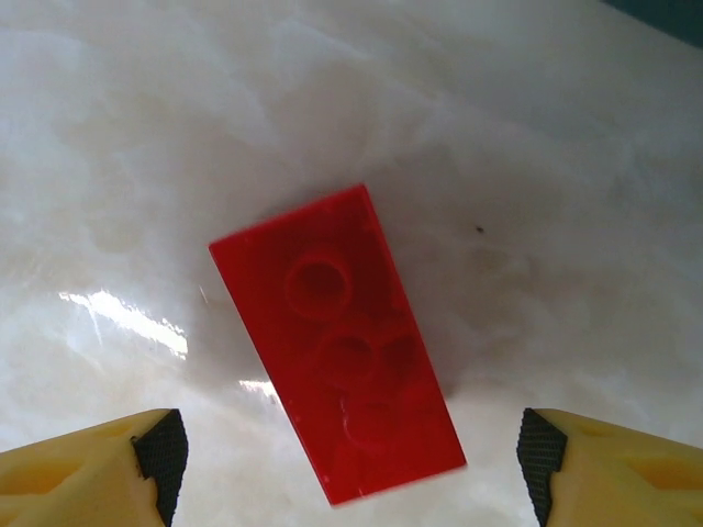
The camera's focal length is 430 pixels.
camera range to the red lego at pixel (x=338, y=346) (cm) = 9
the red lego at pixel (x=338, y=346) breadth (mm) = 32
